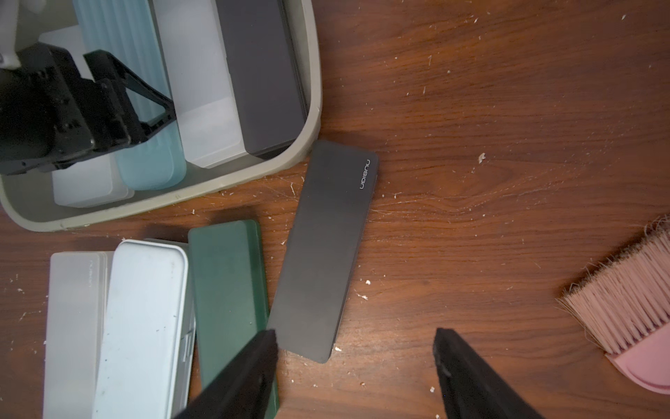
**Would the centre of the photo get closer to the teal case located at column 145, row 170 if the teal case located at column 145, row 170 were nudged slightly leftward?**
No.

**Cutting the print down the middle and keeping only the right piece, would you still have most of the teal case located at column 145, row 170?**
No.

